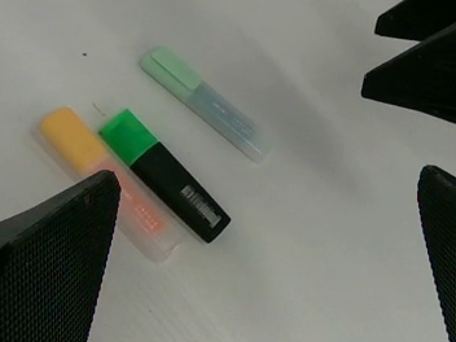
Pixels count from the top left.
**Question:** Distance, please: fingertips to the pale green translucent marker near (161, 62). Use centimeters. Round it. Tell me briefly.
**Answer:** The pale green translucent marker near (161, 62) lies roughly 24 cm from the fingertips.

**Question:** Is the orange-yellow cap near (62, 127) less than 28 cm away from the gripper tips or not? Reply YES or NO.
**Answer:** YES

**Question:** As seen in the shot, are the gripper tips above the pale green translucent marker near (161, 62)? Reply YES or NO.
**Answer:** NO.

